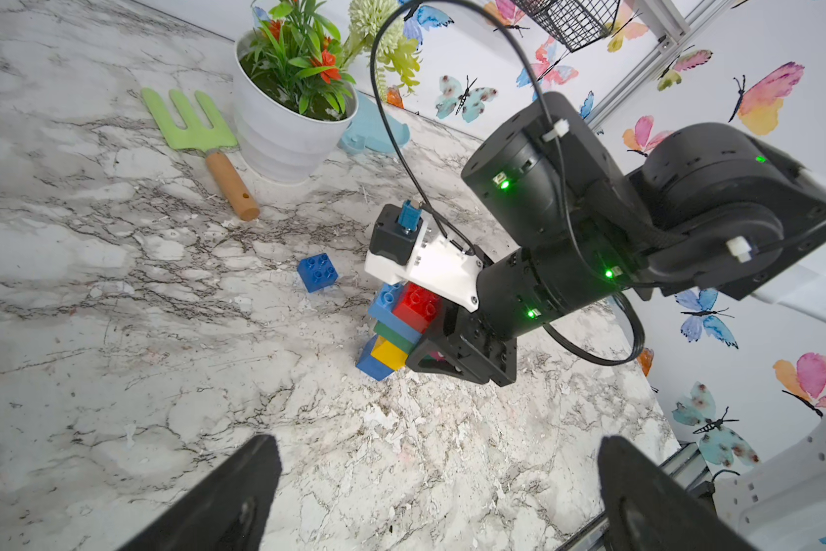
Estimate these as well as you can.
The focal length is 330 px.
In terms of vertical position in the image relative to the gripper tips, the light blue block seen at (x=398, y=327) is further up.
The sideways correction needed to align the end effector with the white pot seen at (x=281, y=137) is 16.4 cm left.
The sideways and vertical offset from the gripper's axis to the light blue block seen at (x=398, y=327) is 3.1 cm left and 8.4 cm down.
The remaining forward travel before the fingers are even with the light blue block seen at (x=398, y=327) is 16.1 cm.
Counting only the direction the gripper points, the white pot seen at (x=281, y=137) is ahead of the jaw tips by 30.7 cm.
